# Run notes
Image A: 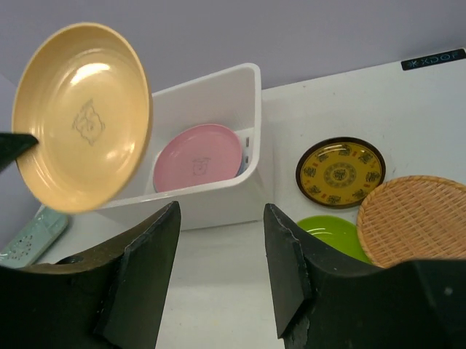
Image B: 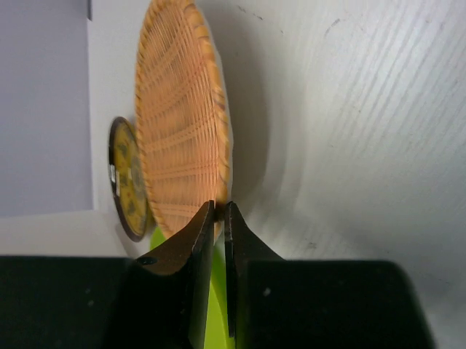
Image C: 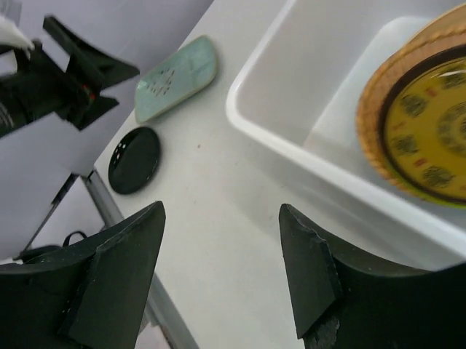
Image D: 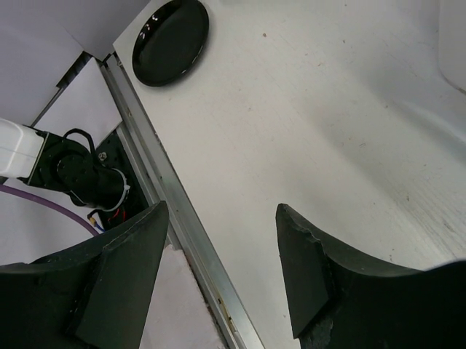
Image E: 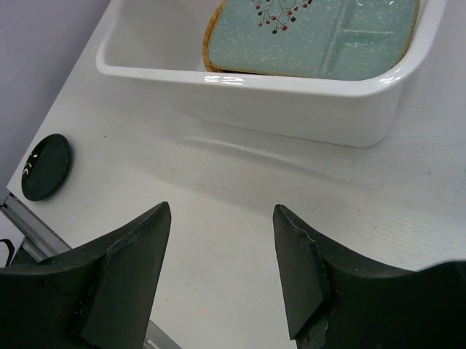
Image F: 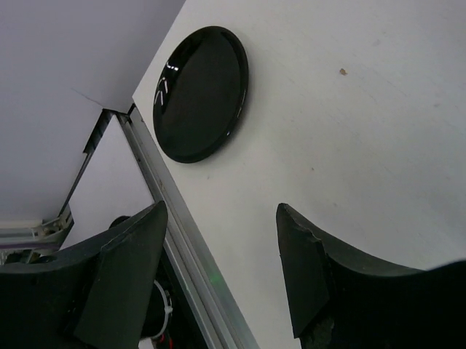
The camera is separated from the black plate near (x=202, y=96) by 31.9 cm.
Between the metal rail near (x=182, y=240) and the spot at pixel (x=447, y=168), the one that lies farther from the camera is the metal rail near (x=182, y=240).
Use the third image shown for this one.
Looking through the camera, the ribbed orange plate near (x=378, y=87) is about 29.5 cm away.
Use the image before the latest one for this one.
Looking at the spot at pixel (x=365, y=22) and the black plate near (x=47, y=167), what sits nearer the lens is the spot at pixel (x=365, y=22).
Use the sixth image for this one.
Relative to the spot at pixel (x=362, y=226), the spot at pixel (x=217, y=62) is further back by 10.1 cm.
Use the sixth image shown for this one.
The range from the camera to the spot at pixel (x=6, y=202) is 51.1 cm.
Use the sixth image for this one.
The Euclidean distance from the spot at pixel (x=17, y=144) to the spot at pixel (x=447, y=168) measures 54.8 cm.
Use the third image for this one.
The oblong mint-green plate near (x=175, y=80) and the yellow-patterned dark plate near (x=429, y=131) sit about 49.7 cm from each other.
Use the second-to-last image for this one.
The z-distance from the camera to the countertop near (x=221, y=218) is 39.4 cm.
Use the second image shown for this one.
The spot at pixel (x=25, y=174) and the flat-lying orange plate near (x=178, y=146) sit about 48.6 cm from each other.
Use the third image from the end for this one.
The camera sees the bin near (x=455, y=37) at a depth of 19.8 cm.
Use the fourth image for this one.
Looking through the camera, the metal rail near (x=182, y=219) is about 38.3 cm away.
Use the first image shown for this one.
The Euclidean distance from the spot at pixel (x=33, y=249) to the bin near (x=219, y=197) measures 60.6 cm.
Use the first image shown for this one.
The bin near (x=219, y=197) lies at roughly 42.3 cm from the camera.
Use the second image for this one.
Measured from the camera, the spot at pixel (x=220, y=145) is 14.3 cm away.
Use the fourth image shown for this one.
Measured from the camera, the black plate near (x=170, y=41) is 45.2 cm away.
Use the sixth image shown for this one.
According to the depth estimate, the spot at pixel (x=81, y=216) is 52.0 cm from the camera.
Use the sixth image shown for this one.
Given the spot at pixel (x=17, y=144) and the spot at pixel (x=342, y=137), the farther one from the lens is the spot at pixel (x=17, y=144).
